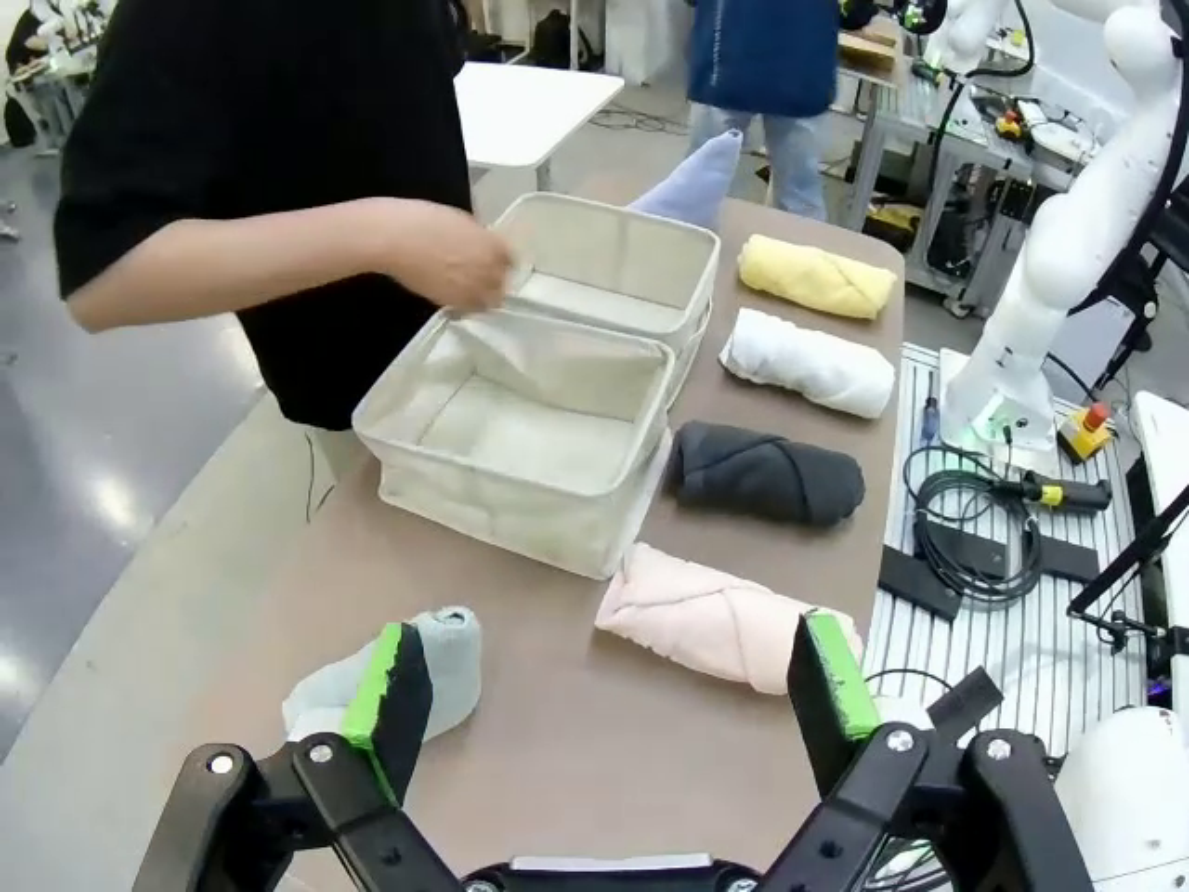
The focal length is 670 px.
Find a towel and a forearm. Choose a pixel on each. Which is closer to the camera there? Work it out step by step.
Towel: at (703, 617), depth ≈ 57.1 cm
Forearm: at (199, 268), depth ≈ 47.4 cm
Compare the depths: 47.4 < 57.1
Closer: forearm
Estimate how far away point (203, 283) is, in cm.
48.1
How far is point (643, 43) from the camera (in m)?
3.728
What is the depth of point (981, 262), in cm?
222.2
